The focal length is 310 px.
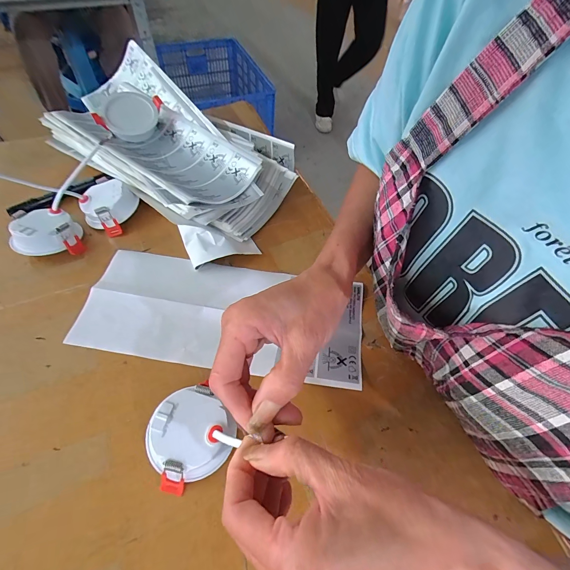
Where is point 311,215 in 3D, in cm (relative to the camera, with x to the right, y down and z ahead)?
(3.7, -9.7, 43.6)

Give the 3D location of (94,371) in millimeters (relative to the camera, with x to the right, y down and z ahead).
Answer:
(-181, 83, 299)

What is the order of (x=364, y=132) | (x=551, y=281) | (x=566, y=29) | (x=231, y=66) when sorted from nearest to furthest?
(x=566, y=29) → (x=551, y=281) → (x=364, y=132) → (x=231, y=66)

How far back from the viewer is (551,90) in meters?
0.145

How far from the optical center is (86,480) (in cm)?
25.1

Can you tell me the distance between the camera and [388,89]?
0.238m

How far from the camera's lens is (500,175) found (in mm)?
169

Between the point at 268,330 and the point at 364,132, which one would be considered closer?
the point at 268,330

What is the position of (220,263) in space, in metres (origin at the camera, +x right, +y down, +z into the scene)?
(-0.078, -0.026, 0.379)

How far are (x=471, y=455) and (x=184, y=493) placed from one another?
9.52 inches

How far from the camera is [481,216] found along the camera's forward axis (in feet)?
0.594

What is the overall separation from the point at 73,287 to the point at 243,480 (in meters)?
0.303

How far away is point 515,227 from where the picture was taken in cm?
17.0

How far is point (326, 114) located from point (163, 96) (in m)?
1.973

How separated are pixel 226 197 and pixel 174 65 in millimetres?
2118

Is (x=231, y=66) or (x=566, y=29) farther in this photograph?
(x=231, y=66)

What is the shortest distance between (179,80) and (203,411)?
90.29 inches

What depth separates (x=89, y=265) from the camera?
37.3cm

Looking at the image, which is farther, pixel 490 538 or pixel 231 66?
pixel 231 66

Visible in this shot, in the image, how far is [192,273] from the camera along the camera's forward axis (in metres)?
0.368

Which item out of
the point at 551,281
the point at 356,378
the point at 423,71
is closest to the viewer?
the point at 551,281

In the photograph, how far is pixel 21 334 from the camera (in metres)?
0.315

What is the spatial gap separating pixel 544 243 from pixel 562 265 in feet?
0.045
